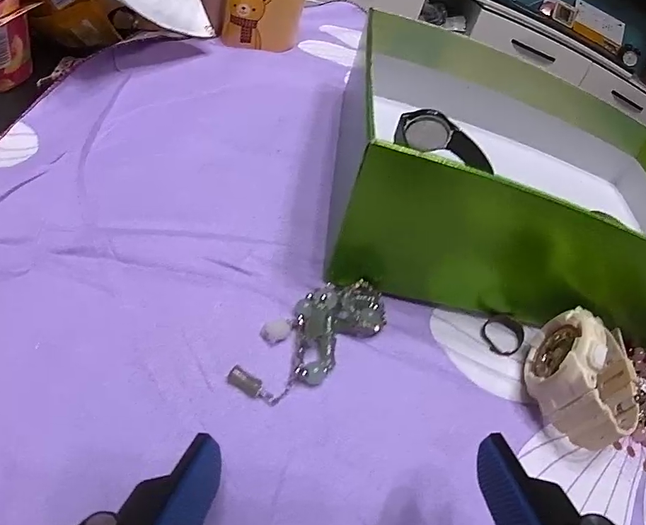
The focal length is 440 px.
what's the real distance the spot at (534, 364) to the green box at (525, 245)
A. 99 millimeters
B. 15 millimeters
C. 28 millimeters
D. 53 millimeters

D. 53 millimeters

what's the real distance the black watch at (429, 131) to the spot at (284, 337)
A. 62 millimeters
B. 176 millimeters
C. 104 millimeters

B. 176 millimeters

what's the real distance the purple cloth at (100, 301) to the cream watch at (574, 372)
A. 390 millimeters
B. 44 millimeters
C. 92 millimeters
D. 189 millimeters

D. 189 millimeters

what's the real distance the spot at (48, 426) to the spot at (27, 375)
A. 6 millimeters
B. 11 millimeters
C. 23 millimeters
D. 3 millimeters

C. 23 millimeters

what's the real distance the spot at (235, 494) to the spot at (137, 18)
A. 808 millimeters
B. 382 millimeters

B. 382 millimeters

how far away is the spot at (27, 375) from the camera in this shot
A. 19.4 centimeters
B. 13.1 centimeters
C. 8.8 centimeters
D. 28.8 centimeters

B. 13.1 centimeters

